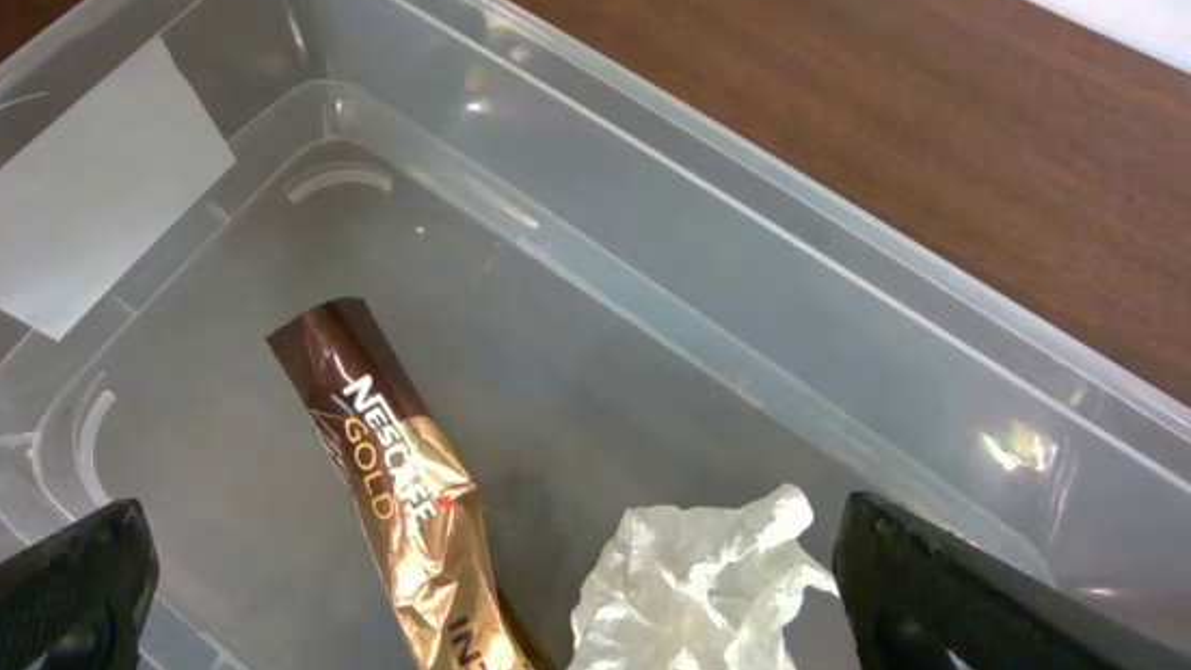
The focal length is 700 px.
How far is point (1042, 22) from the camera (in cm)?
33.4
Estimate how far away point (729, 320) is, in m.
0.243
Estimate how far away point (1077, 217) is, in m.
0.296
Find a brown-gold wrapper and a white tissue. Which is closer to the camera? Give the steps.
Brown-gold wrapper: at (396, 459), depth ≈ 20.9 cm
White tissue: at (699, 580), depth ≈ 17.8 cm
Compare the depths: 17.8 < 20.9
Answer: white tissue
